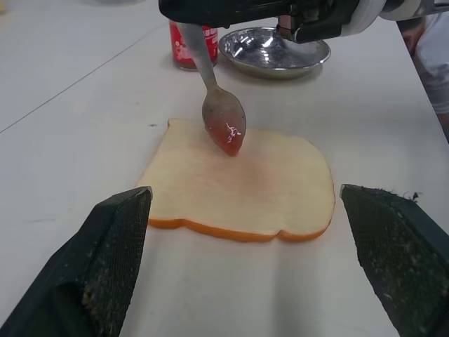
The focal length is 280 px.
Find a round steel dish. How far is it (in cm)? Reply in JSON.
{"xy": [256, 49], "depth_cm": 38.1}
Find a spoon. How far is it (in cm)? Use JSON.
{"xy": [223, 114], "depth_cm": 20.0}
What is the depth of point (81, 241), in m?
0.06
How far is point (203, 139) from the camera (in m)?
0.23
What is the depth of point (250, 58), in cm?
36.6
